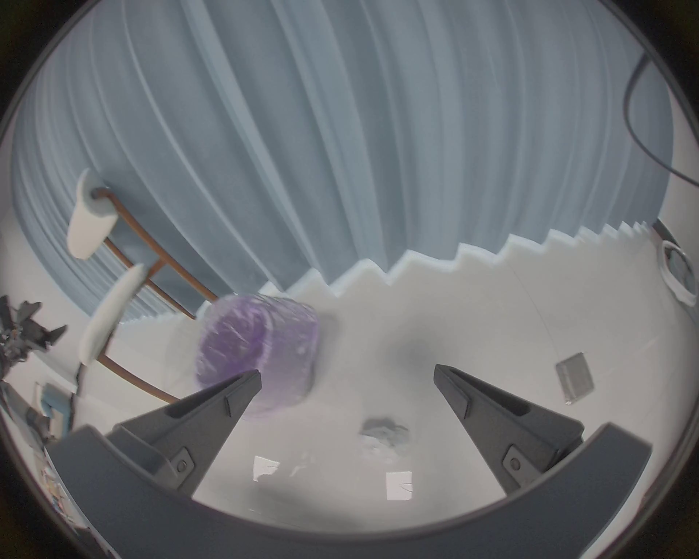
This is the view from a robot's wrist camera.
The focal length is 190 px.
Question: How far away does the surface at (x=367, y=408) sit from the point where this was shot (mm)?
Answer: Roughly 401 mm.

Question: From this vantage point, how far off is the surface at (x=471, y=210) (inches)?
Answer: 17.8 in from the camera.

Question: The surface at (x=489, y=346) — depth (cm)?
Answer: I'd estimate 39.1 cm.

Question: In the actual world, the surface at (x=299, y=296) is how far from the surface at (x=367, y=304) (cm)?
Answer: Somewhere around 27.7 cm.

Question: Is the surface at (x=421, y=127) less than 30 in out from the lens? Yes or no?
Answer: Yes.

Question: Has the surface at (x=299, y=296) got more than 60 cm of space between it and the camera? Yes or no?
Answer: Yes.

